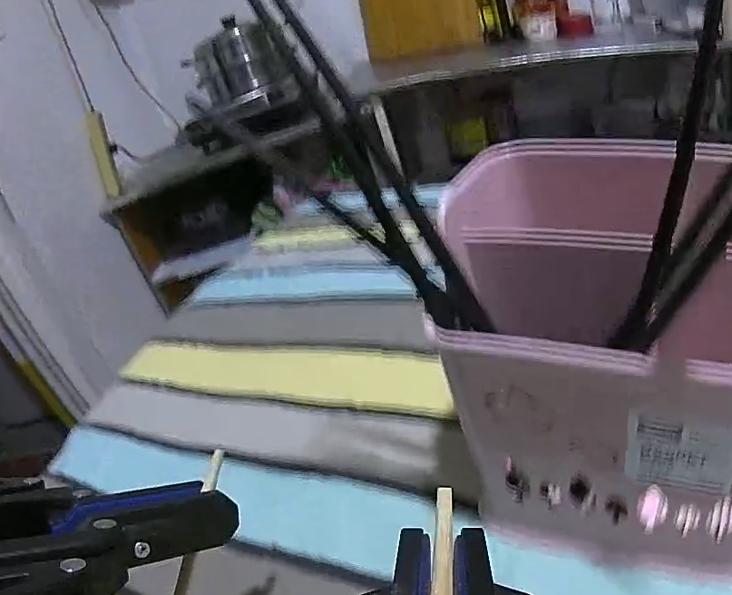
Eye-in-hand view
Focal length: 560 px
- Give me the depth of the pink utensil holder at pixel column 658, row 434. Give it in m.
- It's about 0.152 metres away.
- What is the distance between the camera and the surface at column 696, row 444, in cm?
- It's about 14.6 centimetres away.
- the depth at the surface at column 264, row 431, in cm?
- 33.6 centimetres or so.
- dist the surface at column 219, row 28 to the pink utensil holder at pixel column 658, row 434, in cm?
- Looks like 173.9 centimetres.
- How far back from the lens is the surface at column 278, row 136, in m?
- Approximately 1.214 metres.
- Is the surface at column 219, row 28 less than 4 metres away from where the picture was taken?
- yes
